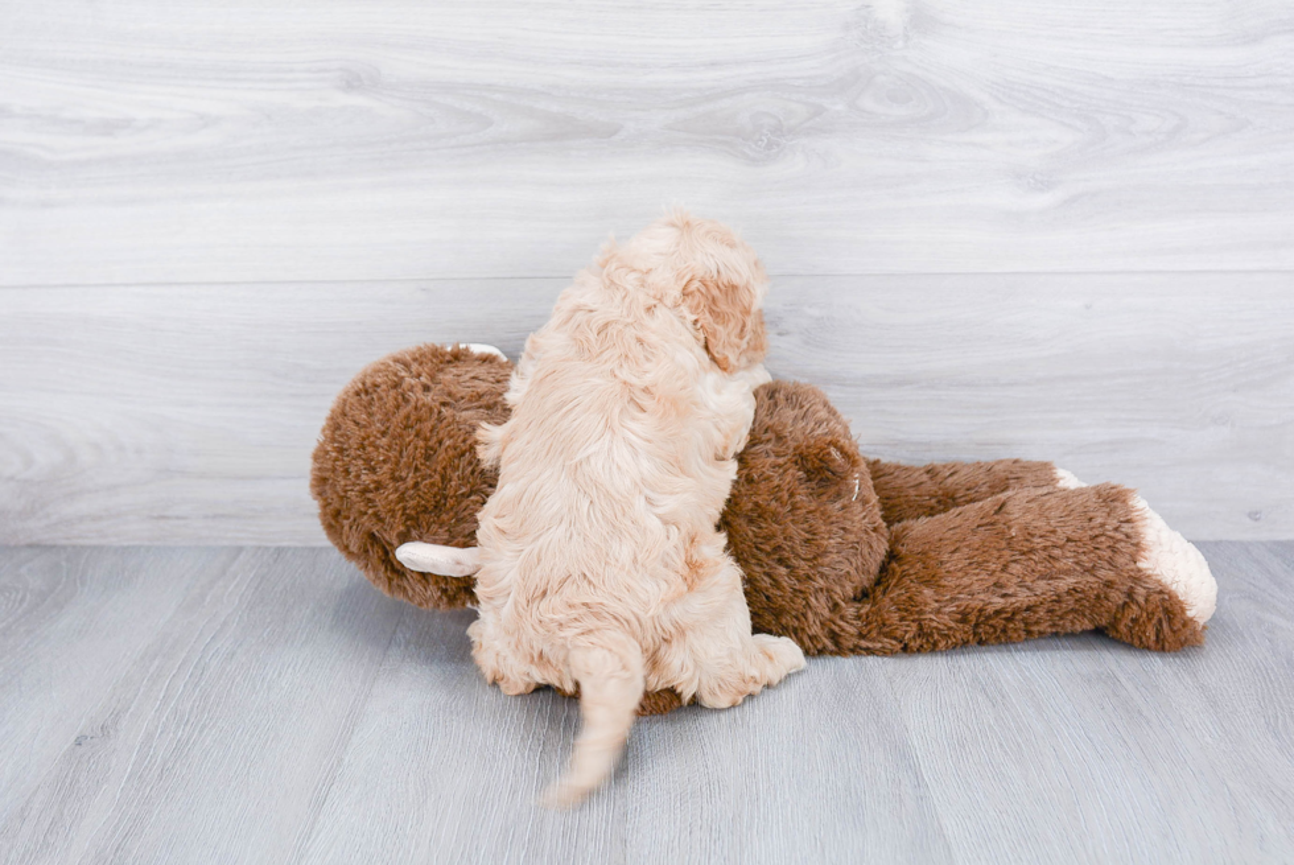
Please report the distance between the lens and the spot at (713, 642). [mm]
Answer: 654
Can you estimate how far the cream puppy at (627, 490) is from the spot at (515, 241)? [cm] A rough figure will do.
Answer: 24
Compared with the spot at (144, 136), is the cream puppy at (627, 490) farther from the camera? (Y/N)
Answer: N
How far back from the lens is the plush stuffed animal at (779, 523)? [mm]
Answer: 696
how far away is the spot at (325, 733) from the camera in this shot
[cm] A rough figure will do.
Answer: 67
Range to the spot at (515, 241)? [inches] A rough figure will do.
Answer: 31
